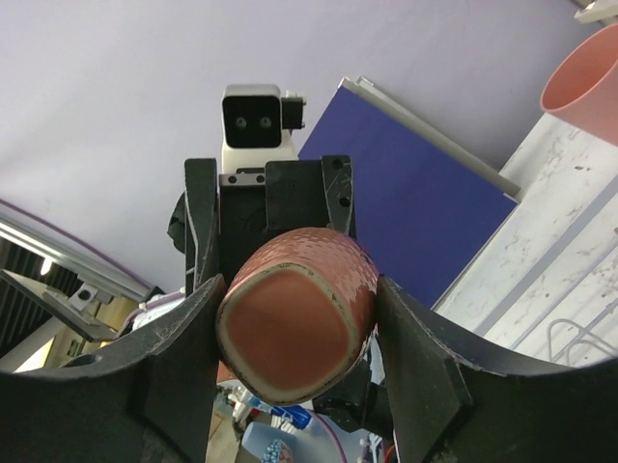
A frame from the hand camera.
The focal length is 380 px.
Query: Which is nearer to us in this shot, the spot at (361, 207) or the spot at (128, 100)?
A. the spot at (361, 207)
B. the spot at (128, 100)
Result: A
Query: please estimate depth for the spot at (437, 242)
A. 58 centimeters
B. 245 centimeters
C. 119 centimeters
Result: A
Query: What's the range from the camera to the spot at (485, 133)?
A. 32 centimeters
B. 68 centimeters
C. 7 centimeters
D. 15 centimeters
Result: B
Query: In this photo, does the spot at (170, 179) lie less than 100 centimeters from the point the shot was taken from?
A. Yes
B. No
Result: A
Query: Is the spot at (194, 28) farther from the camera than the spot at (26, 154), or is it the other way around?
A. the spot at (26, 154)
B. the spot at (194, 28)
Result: A
